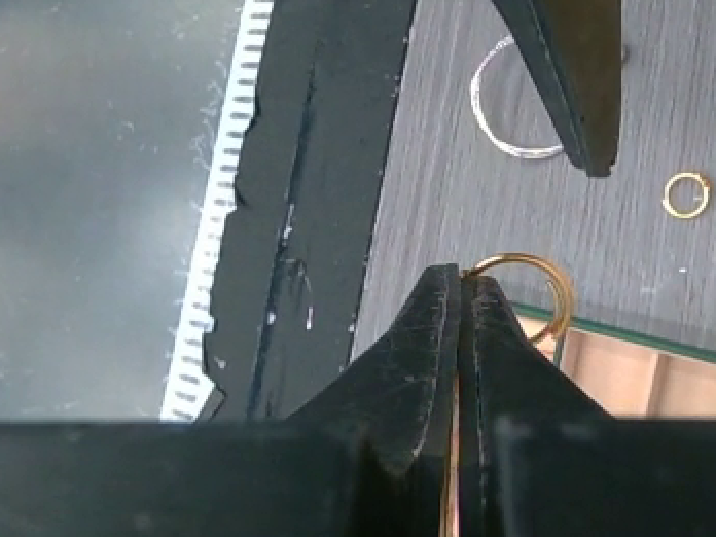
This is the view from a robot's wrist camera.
**Question:** Give me the range from the camera to the point at <688, 79>. Give it in m. Leave out the unit.
**Answer:** 0.36

**Question:** Which one is less deep in the scene, the point at <649, 221> or the point at <5, 87>?
**Answer:** point at <649, 221>

**Question:** Depth estimate for the point at <595, 291>, please. Give it in m. Leave out the unit.
**Answer:** 0.38

**Question:** Is the point at <710, 394> farther from the camera than the point at <210, 256>, or is it the other way around?
**Answer:** point at <210, 256>

**Question:** Are the camera and the point at <657, 105> separated by more than 0.8m?
**Answer:** no

**Question:** Between the point at <688, 79> and the point at <5, 87>, how far is it in m? Leave out the unit.
**Answer:** 0.52

